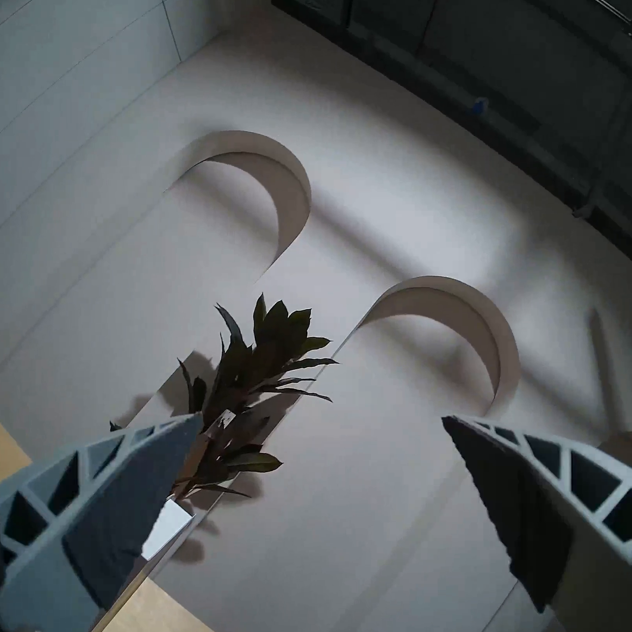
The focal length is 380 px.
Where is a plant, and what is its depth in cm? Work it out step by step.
Location: (251, 371)
Opposite edges: (251, 471), (262, 294)
Apparent size = sqrt((262 - 251)^2 + (471 - 294)^2) = 177 px
True size: about 71.3 cm
Distance from the camera = focal length * true size / apparent size = 380 * 71.3 / 177 = 153.1 cm
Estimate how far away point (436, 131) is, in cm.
206.7
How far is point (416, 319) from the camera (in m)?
1.981
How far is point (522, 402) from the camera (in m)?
1.721
